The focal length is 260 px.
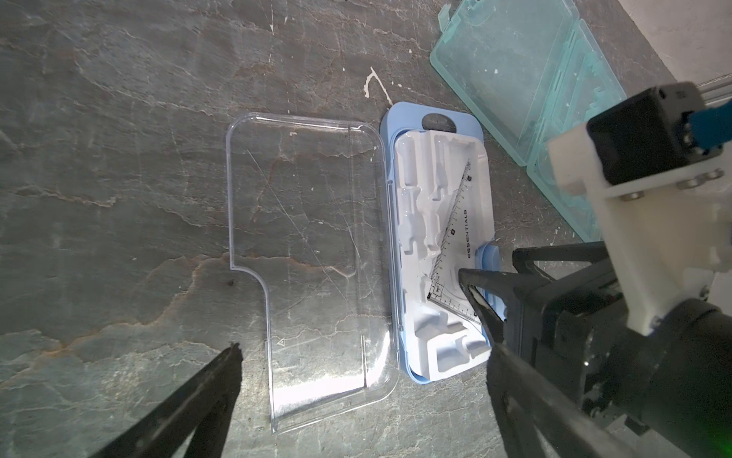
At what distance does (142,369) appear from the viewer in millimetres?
130

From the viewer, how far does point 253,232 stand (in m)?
0.158

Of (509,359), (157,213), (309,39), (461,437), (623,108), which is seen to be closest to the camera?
(509,359)

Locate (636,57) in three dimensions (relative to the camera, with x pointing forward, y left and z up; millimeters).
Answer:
(454, -484, 269)

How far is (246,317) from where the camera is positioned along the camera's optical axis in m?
0.153

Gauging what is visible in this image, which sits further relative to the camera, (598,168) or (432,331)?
(432,331)

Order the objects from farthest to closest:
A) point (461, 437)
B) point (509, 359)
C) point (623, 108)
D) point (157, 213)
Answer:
point (461, 437)
point (157, 213)
point (623, 108)
point (509, 359)

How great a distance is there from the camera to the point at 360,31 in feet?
0.670

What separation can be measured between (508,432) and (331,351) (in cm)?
11.6

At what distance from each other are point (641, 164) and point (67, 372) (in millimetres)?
264

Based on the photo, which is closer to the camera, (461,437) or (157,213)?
(157,213)

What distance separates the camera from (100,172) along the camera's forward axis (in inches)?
5.11

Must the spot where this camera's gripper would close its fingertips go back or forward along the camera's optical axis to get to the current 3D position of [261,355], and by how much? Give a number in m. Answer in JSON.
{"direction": "forward", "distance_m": 0.059}

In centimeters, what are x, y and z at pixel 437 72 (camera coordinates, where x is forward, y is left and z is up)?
(23.7, -6.7, 12.7)

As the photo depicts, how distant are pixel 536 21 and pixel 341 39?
0.919 feet

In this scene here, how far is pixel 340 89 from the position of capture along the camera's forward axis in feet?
0.630

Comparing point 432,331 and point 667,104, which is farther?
point 432,331

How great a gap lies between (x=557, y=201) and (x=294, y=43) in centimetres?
32.0

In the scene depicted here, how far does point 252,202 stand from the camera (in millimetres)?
159

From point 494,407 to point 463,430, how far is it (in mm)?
165

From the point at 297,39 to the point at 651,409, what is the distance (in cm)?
27.3

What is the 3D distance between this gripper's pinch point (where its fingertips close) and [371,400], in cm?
11.2

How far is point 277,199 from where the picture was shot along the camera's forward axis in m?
0.166

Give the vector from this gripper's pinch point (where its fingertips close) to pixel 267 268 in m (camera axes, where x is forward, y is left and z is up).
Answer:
(0.065, 0.061, 0.022)

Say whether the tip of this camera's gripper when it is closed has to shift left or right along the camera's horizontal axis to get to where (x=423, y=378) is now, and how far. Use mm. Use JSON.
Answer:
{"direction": "right", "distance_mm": 43}

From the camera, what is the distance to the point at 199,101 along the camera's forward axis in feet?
0.497

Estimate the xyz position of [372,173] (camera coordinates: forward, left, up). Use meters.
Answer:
(0.197, -0.006, 0.033)
